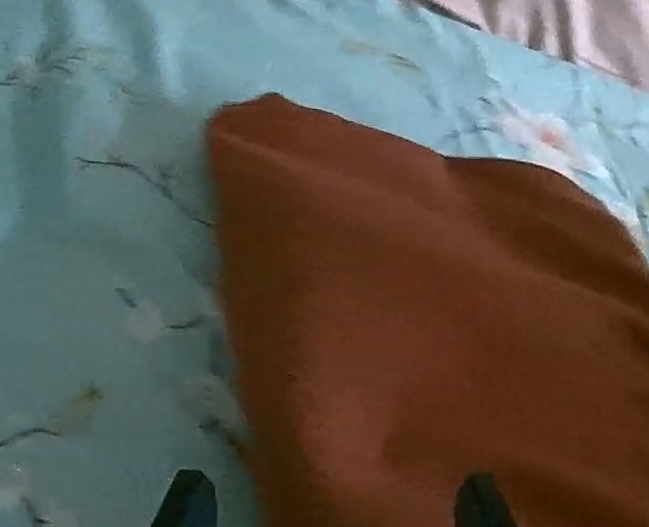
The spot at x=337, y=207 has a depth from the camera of 264 mm.
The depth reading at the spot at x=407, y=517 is 163 mm.
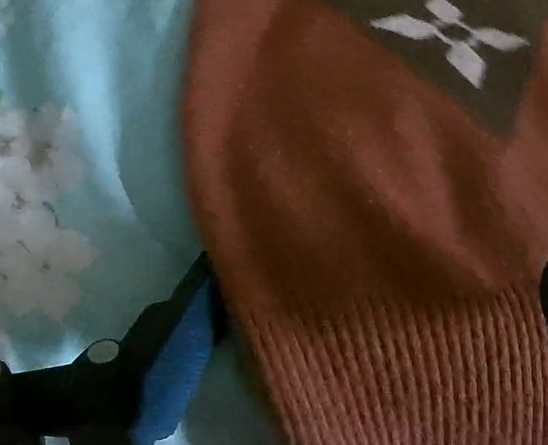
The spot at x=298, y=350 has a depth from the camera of 110 mm.
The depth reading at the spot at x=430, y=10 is 169 mm.
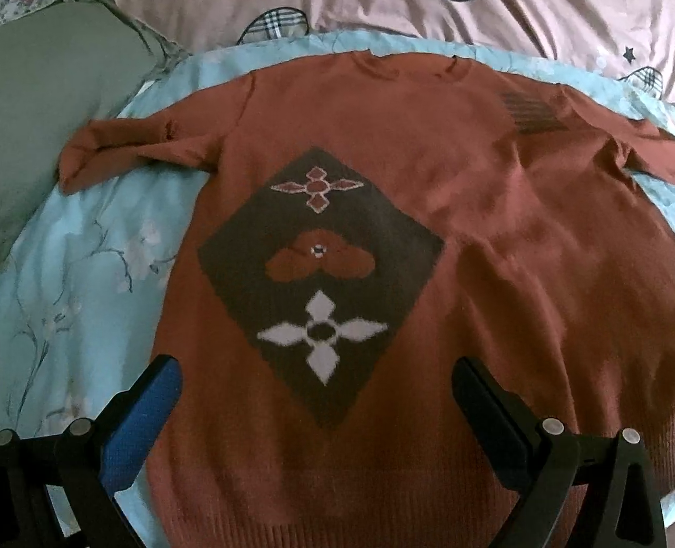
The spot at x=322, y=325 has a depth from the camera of 186 mm.
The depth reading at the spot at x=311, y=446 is 144 mm.
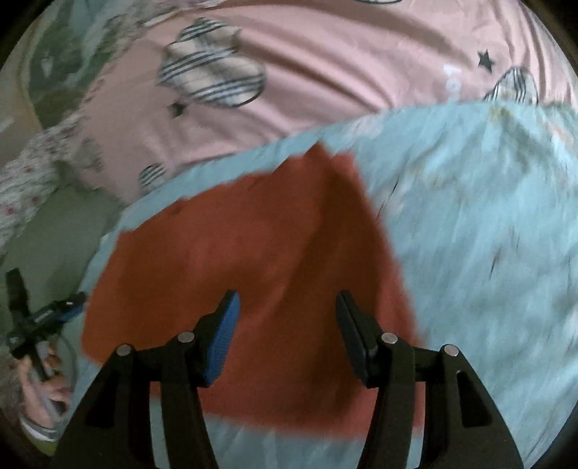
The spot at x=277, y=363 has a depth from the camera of 155 mm.
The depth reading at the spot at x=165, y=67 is 270 mm.
